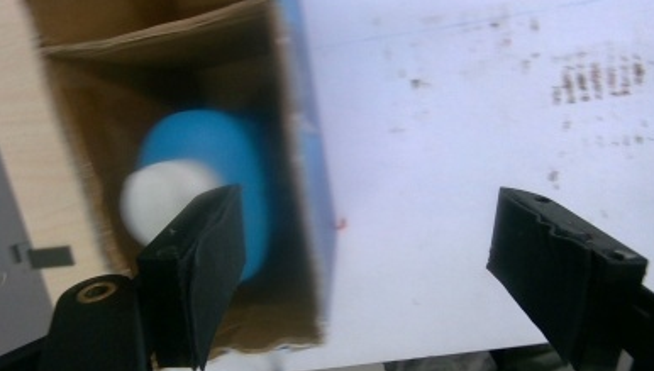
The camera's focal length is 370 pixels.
What is the true 3D distance from the spot at column 641, row 43 to the spot at column 482, row 87?
Answer: 0.129 m.
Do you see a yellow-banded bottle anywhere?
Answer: No.
From this vantage point, how far off is the blue bottle?
Answer: 0.156 m.
